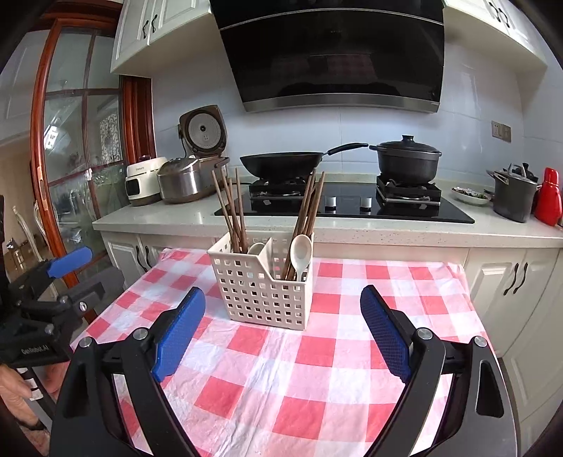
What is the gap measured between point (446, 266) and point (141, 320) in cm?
73.1

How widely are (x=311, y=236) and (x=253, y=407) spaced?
26.8 cm

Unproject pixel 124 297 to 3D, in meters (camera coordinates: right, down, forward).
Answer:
(-0.403, 0.166, 0.427)

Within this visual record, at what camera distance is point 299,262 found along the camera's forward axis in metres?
0.34

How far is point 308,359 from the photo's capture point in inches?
11.24

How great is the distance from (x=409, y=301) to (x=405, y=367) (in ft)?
1.24

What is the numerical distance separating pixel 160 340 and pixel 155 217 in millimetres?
788

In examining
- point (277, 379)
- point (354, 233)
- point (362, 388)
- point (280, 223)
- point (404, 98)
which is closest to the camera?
point (362, 388)

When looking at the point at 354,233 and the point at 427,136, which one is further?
the point at 427,136

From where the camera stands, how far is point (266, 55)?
66.5 cm

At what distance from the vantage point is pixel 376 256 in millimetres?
510

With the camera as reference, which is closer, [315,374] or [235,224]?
[315,374]

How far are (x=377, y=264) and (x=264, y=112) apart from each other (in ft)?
2.94

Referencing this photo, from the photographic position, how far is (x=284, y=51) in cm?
64.2

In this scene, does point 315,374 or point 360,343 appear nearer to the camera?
point 315,374

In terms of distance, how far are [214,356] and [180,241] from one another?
464mm

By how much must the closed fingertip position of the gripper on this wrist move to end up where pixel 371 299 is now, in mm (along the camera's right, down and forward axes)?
(46, -1, -24)

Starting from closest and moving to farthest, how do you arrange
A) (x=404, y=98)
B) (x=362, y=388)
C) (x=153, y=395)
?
1. (x=153, y=395)
2. (x=362, y=388)
3. (x=404, y=98)

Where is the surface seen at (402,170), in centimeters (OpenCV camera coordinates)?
(38.1, -19.8, 60.1)

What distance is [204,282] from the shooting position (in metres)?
0.49

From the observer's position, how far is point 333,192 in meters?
0.78

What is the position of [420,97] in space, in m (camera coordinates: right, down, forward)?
(0.593, -0.583, 0.659)

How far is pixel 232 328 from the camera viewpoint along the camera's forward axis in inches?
14.01

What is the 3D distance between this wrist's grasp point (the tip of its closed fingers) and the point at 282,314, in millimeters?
224

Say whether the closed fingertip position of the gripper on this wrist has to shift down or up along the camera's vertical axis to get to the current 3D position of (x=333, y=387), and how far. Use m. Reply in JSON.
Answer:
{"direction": "down", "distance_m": 0.174}

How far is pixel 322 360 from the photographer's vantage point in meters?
0.28

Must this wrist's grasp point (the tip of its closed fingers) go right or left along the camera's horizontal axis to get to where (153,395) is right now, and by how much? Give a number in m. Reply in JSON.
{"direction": "left", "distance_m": 0.042}
